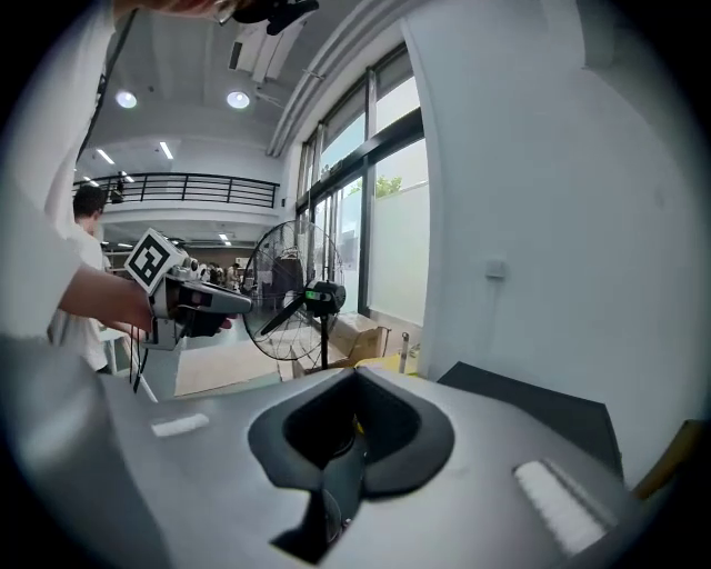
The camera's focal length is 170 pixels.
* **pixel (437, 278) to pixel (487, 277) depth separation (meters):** 0.2
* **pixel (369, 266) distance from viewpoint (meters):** 1.8
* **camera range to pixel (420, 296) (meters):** 1.3
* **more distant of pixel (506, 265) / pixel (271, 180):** pixel (271, 180)
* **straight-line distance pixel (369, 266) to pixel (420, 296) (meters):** 0.7
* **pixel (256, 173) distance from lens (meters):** 3.9
